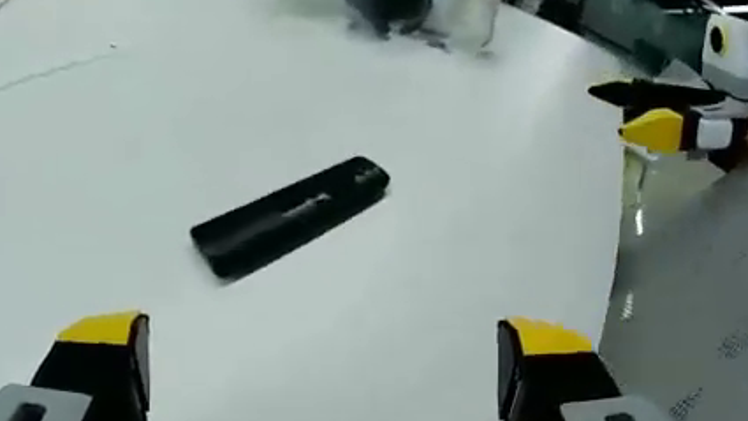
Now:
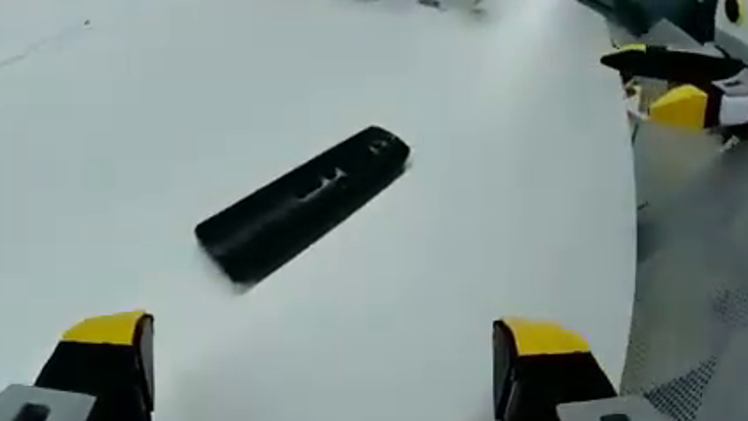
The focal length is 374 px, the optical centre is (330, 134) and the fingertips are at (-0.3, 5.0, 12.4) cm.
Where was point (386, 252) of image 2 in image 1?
[358, 265]
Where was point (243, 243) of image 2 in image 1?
[233, 247]
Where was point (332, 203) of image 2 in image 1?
[314, 219]
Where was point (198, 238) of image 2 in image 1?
[192, 238]
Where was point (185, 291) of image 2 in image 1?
[178, 283]
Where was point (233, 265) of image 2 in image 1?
[221, 263]
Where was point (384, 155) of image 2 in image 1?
[366, 182]
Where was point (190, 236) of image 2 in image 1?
[186, 237]
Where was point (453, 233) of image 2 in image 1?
[423, 253]
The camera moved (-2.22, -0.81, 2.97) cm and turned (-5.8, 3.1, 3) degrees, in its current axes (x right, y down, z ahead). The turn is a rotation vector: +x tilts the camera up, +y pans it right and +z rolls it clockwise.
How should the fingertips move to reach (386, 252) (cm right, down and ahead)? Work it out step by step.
In image 1: (358, 265)
Lens distortion: small
Corrected for the turn = (358, 265) rotated by (5.8, -3.1, -3) degrees = (343, 222)
Parallax in x = 343 - 386 = -43 px
Pixels from centre = 343 - 330 = 13 px
Depth = (focal length * move right - pixels from centre * move ahead) / parallax = (374 * (-2.22) - 13 * 2.97) / (-43) = (-830.28 - 38.61) / (-43) = -868.89 / (-43) = 20.2 cm
Right of the camera: about 3.1 cm
Down from the camera: about 6.7 cm
Offset = (right, down, depth) - fingertips = (3.1, 6.7, 20.2) - (-0.3, 5.0, 12.4) = (3.4, 1.7, 7.8) cm
Between the fingers? no
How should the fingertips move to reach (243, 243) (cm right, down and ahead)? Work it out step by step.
In image 1: (233, 247)
Lens distortion: small
Corrected for the turn = (233, 247) rotated by (5.8, -3.1, -3) degrees = (219, 213)
Parallax in y = 213 - 243 = -30 px
Pixels from centre = 213 - 134 = 79 px
Depth = (focal length * move down - pixels from centre * move ahead) / parallax = (374 * (-0.81) - 79 * 2.97) / (-30) = (-302.94 - 234.63) / (-30) = -537.57 / (-30) = 17.9 cm
Right of the camera: about -4.4 cm
Down from the camera: about 5.5 cm
Offset = (right, down, depth) - fingertips = (-4.4, 5.5, 17.9) - (-0.3, 5.0, 12.4) = (-4.1, 0.5, 5.5) cm
Between the fingers? no
